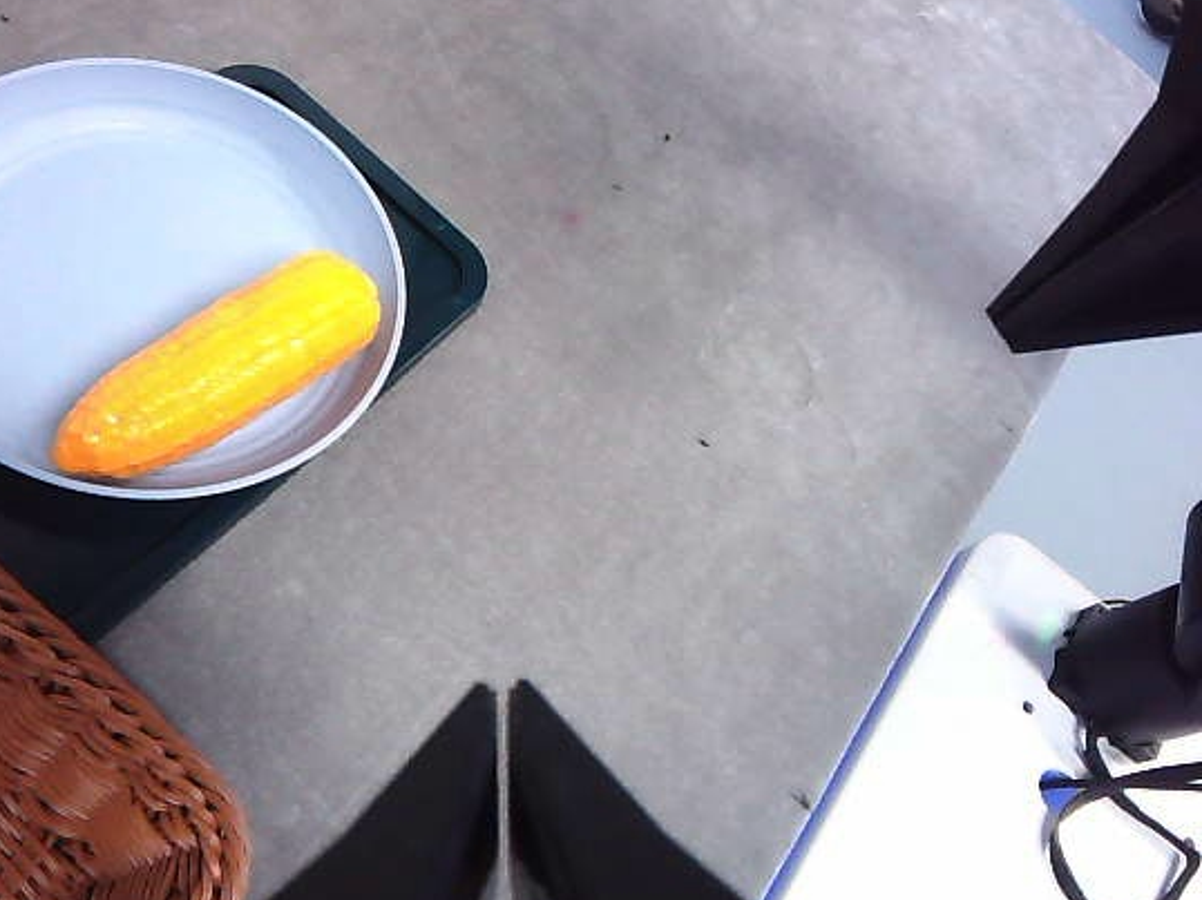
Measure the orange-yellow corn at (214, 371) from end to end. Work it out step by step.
Physical size ≈ 14.1 cm
Opposite edges: (62, 465), (368, 277)
Size in the image = √((368 − 62)² + (465 − 277)²) = 359 px
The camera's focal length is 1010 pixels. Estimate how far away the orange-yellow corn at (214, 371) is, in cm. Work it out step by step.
Distance from the camera = focal length × physical size ÷ size in the image = 1010 × 14.1 ÷ 359 = 39.7 cm
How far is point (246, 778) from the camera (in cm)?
36.2
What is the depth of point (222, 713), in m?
0.369
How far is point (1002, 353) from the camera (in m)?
0.579
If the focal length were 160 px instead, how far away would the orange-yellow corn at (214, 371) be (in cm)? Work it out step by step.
Distance from the camera = focal length × physical size ÷ size in the image = 160 × 14.1 ÷ 359 = 6.3 cm
